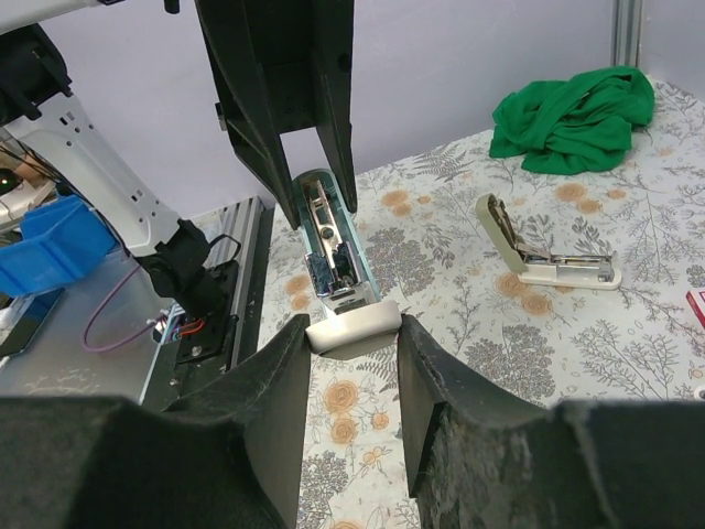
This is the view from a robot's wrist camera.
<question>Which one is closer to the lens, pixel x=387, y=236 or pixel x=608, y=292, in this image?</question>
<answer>pixel x=608, y=292</answer>
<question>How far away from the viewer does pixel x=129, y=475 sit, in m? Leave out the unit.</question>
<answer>0.037</answer>
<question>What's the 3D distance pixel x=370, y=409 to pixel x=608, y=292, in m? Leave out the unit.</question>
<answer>0.281</answer>
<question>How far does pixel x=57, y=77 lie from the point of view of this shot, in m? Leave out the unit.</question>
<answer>0.433</answer>
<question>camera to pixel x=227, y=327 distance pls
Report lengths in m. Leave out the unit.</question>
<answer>0.612</answer>
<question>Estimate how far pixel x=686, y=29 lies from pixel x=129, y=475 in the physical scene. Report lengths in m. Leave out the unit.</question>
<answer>0.859</answer>
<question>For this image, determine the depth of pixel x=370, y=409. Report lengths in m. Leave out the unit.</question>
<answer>0.452</answer>
